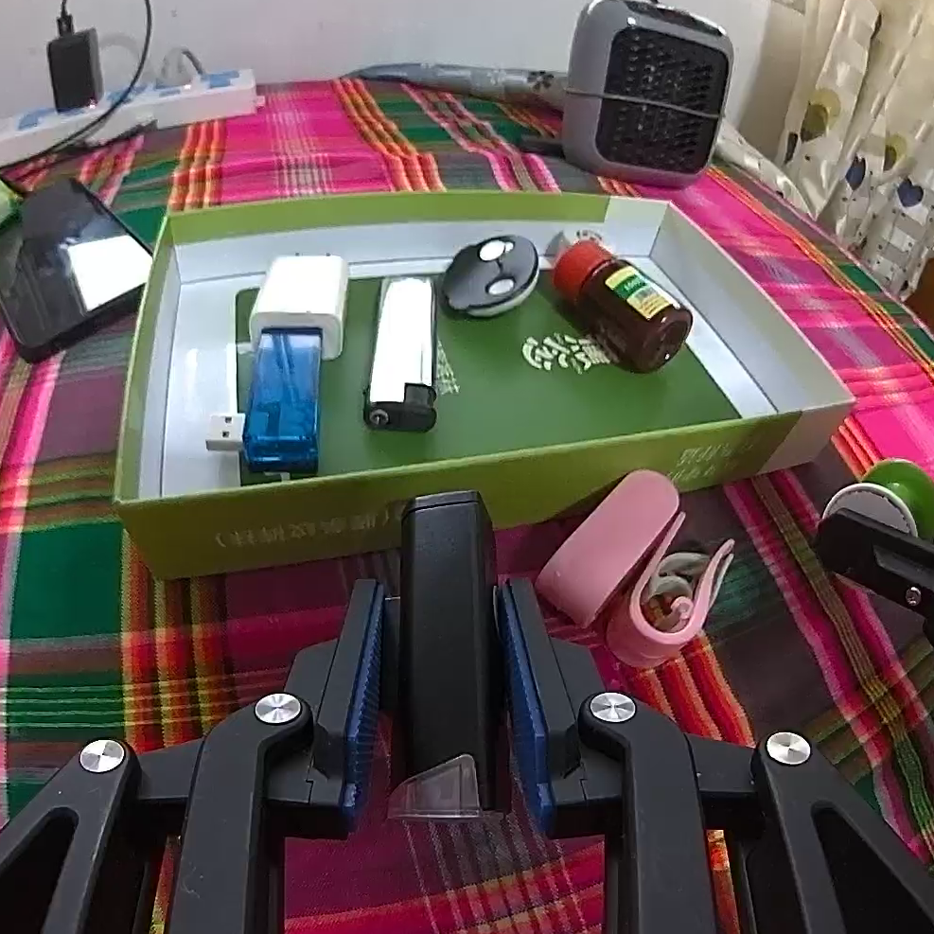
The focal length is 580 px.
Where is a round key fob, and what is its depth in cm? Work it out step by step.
Position in the image: (491, 276)
Endpoints: (440, 298), (540, 257)
Size in the image = sqrt((540 - 440)^2 + (298 - 257)^2) = 108 px
Physical size: about 4.3 cm
Distance = focal length * physical size / size in the image = 580 * 4.3 / 108 = 23.1 cm
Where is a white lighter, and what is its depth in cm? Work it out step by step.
Position in the image: (401, 361)
Endpoints: (372, 353), (434, 356)
Size in the image = sqrt((434 - 372)^2 + (356 - 353)^2) = 62 px
Physical size: about 2.1 cm
Distance = focal length * physical size / size in the image = 580 * 2.1 / 62 = 19.6 cm
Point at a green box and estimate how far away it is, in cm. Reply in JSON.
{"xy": [344, 525], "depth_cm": 14.1}
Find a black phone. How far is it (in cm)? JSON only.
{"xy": [65, 266], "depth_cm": 22.1}
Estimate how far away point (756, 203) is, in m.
0.394
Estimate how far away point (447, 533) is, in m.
0.117
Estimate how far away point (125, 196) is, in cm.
28.0
